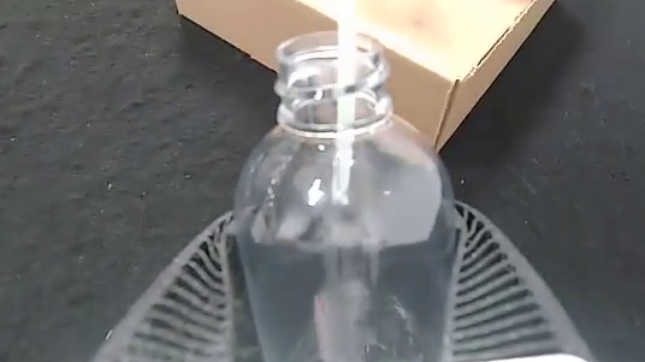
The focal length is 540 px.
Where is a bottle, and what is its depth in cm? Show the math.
Pixel: (347, 262)
Endpoints: (235, 224), (455, 224)
Size in the image = 455 - 235 = 220 px
Physical size ≈ 4.5 cm
Distance = focal length * physical size / size in the image = 540 * 4.5 / 220 = 11.0 cm
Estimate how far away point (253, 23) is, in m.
0.243
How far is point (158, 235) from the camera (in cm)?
20.4
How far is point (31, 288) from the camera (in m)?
0.189
